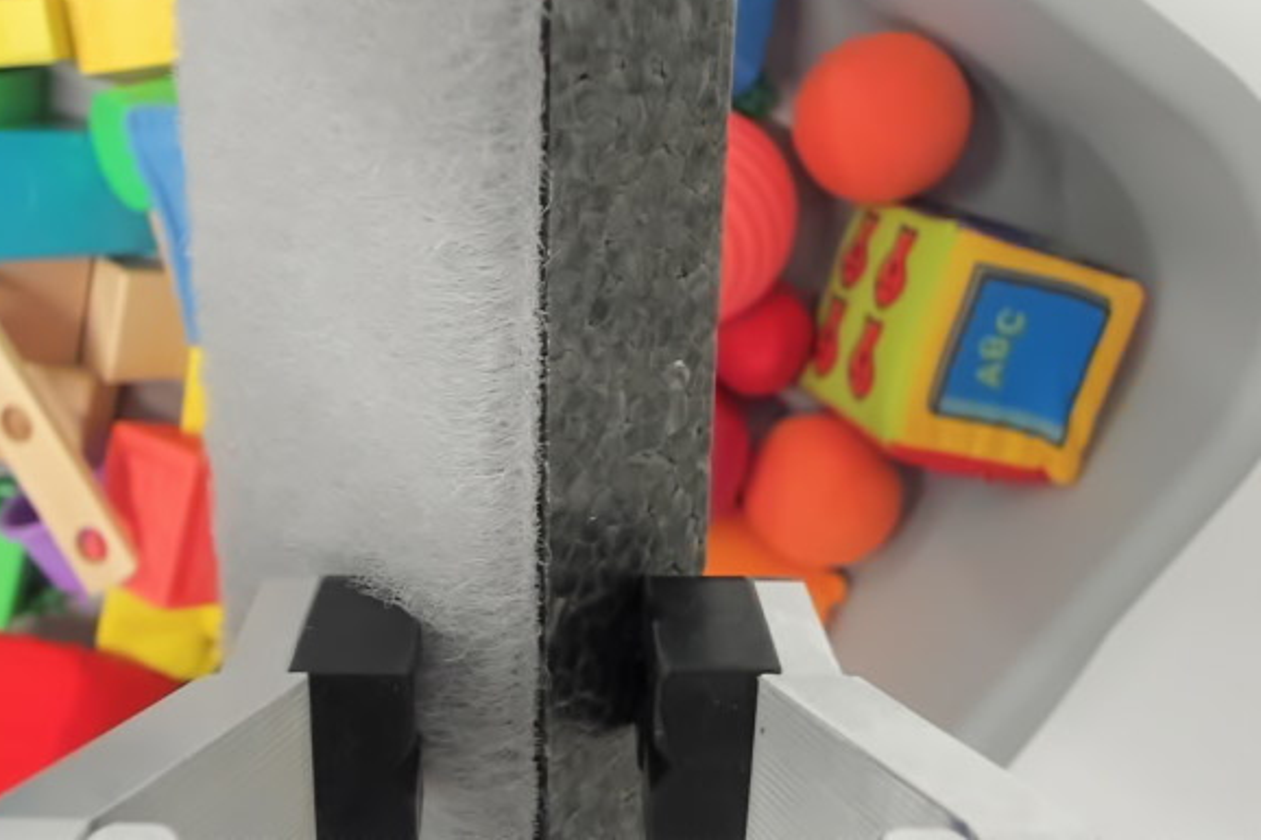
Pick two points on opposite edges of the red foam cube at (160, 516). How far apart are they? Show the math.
Real span: about 6.5 cm
Edges: (153, 424), (167, 606)
Span in the image = sqrt((167 - 153)^2 + (606 - 424)^2) = 183 px
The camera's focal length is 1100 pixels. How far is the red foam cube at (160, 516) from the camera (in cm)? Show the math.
Distance from the camera = focal length * real span / span in the image = 1100 * 6.5 / 183 = 39.1 cm
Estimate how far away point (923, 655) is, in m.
0.414
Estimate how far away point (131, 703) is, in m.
0.444
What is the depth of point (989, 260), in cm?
35.9
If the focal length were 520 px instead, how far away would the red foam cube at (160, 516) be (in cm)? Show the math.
Distance from the camera = focal length * real span / span in the image = 520 * 6.5 / 183 = 18.5 cm
